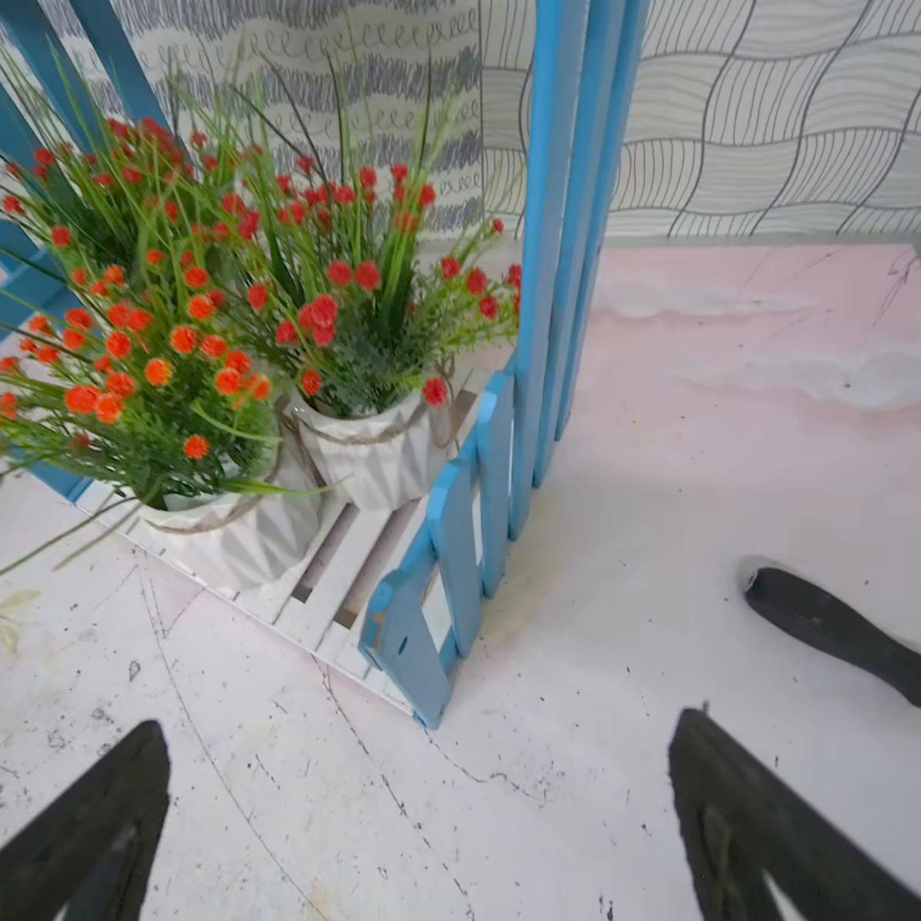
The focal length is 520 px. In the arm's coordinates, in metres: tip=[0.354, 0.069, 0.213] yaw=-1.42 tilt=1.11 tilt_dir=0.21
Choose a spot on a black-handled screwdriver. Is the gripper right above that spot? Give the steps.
Black-handled screwdriver: at (800, 609)
Where the gripper would land: (459, 821)
Gap right in the picture ≈ 0.179 m
Gap up in the picture ≈ 0.084 m
Picture right, in the arm's axes = (cos(yaw), sin(yaw)) = (cos(-1.42), sin(-1.42)) = (0.150, -0.989)
Picture up, in the arm's axes = (-sin(yaw), cos(yaw)) = (0.989, 0.150)
Move = gap right * picture right + gap up * picture up = 0.179 * (0.150, -0.989) + 0.084 * (0.989, 0.150) = (0.110, -0.164) m
Goal = tip + move = (0.354, 0.069) + (0.110, -0.164) = (0.464, -0.095) m
Length of the move = sqrt(0.110^2 + (-0.164)^2) = 0.197 m
Lined up (within 0.02 m)? 0.197 >= 0.02, so no
